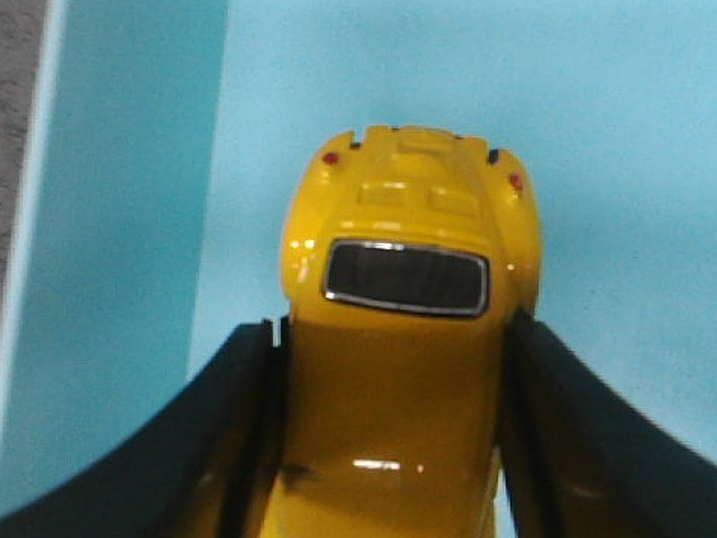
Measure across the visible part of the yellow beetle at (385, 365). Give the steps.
Actual span ≈ 3.3 cm
Edge pixels: (292, 357), (500, 375)
Apparent span = √((500 − 292)² + (375 − 357)²) = 209 px
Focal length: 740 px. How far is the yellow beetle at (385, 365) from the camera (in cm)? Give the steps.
Depth = focal length × actual span / apparent span = 740 × 3.3 / 209 = 11.7 cm
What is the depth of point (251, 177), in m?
0.288
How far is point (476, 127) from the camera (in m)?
0.278
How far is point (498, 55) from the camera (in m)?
0.280
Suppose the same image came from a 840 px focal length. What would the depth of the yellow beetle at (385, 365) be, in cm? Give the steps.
Depth = focal length × actual span / apparent span = 840 × 3.3 / 209 = 13.3 cm
